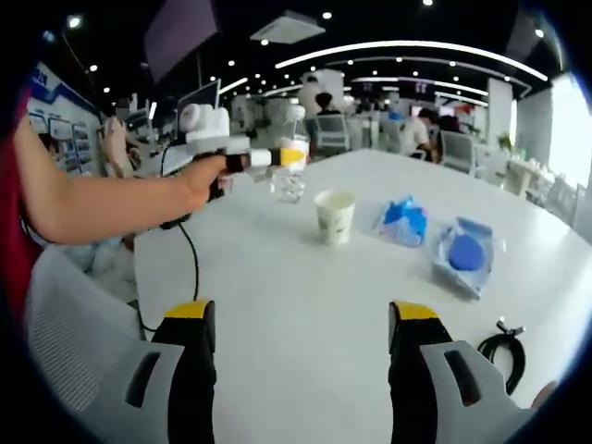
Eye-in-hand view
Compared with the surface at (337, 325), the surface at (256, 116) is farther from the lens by 487 cm.
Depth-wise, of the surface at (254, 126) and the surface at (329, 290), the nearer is the surface at (329, 290).
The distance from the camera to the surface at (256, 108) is 499 cm.
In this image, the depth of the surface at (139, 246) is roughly 37 cm.
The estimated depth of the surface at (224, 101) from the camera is 473 cm.
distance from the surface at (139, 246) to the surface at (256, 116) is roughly 568 cm
